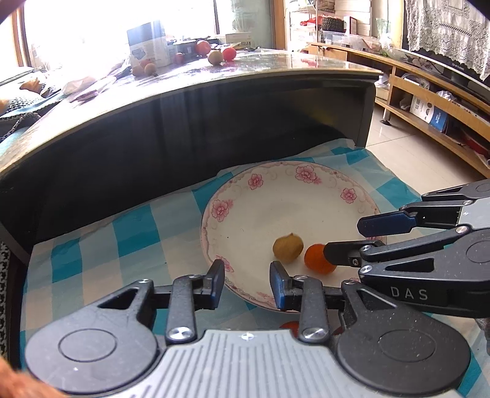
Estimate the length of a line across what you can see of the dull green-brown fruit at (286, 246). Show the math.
Actual span ≈ 2.5 cm
Edge pixels: (278, 238), (297, 256)
Span in the image = √((297 - 278)² + (256 - 238)²) = 26 px
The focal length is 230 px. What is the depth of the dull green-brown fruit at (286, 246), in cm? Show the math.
Depth = focal length × actual span / span in the image = 230 × 2.5 / 26 = 22.1 cm
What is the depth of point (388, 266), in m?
0.094
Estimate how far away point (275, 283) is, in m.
0.120
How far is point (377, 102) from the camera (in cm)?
104.4
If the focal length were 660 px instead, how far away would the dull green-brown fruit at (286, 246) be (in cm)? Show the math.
Depth = focal length × actual span / span in the image = 660 × 2.5 / 26 = 63.5 cm
